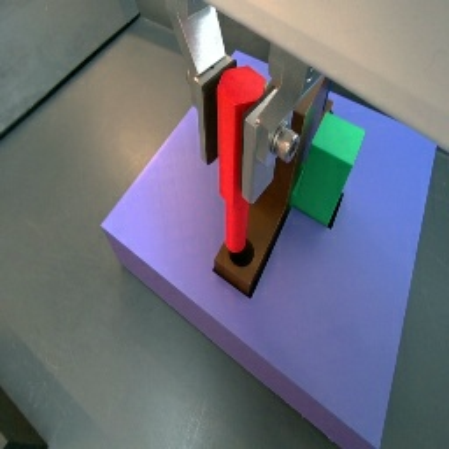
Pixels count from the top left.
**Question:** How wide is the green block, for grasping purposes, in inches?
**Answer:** 1.0 in.

